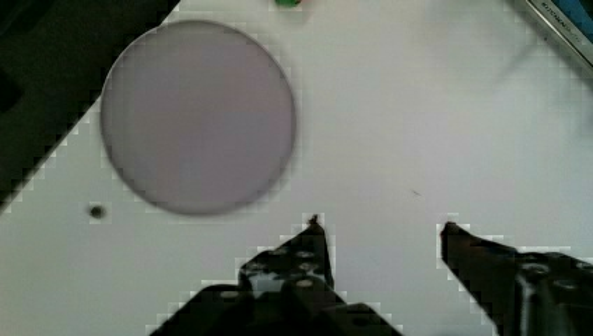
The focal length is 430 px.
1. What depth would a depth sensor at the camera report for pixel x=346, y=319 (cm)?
8
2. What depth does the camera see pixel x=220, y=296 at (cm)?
10
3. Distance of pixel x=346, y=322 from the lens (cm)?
8
